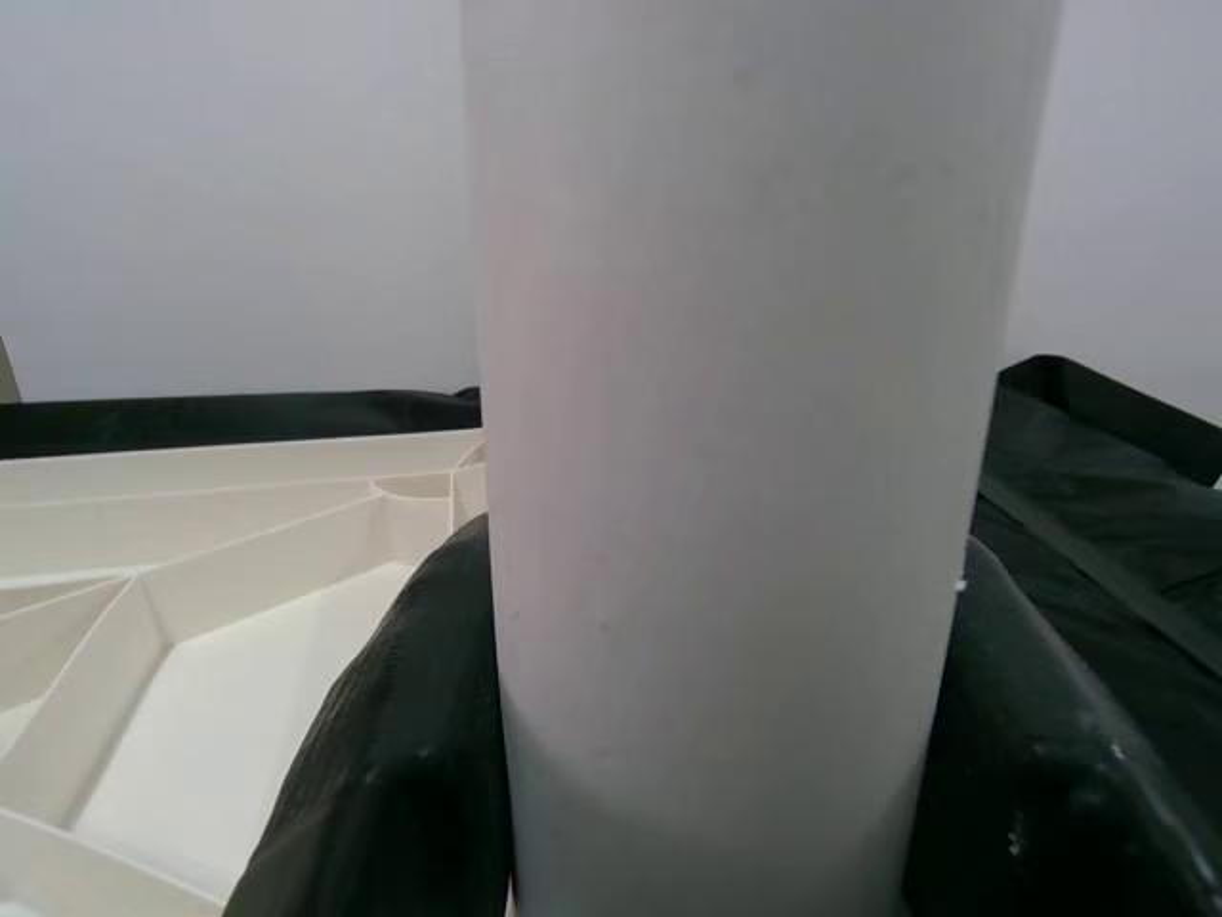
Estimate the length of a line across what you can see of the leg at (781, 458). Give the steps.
True size ~ 3.7 cm
Edge pixels: (487, 458), (980, 458)
Apparent size = 980 - 487 = 493 px
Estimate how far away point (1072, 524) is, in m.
0.424
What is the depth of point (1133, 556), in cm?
38.9
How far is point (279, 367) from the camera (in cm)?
49.7
